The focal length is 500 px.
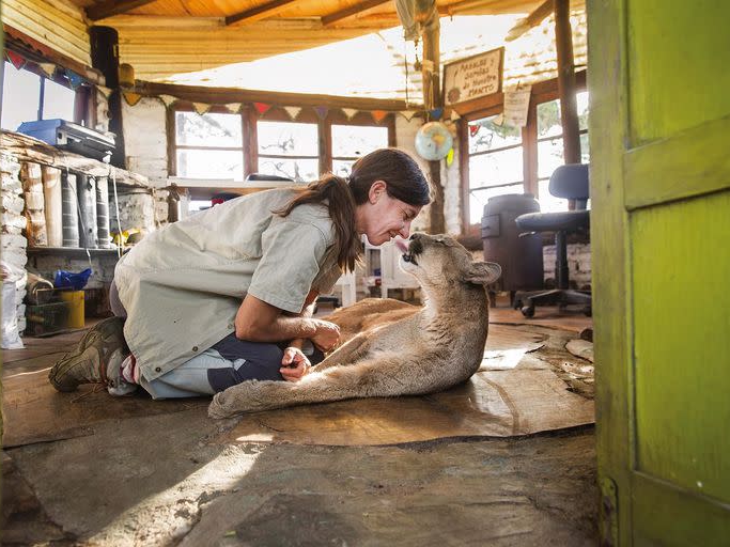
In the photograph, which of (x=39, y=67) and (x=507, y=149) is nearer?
(x=39, y=67)

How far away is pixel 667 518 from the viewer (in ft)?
3.36

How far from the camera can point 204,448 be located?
6.13 ft

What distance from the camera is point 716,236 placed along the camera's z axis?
937 millimetres

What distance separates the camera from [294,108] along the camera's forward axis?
1045cm

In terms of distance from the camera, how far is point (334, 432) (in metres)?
2.05

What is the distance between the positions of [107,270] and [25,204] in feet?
7.66

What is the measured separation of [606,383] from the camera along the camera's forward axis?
1172mm

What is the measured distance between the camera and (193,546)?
120 cm

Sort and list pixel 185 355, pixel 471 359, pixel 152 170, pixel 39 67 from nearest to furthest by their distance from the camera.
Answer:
pixel 185 355, pixel 471 359, pixel 39 67, pixel 152 170

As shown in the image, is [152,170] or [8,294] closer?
[8,294]

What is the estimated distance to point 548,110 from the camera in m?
9.50

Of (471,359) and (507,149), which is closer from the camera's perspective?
(471,359)

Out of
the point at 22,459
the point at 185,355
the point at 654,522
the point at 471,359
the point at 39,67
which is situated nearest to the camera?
the point at 654,522

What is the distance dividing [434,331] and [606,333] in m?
1.95

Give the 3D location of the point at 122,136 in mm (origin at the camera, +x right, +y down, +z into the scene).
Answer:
(-4562, -2582, 9389)

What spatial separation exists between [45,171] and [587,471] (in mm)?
7106

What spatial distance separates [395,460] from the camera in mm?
1741

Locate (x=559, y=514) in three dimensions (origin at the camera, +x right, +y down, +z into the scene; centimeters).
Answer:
(52, 65, 135)

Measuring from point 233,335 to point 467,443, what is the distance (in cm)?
126

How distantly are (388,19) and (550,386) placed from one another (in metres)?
8.99

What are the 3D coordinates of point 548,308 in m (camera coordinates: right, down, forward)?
(3.03, 0.57, 8.27)

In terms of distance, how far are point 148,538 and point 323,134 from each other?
10.1m
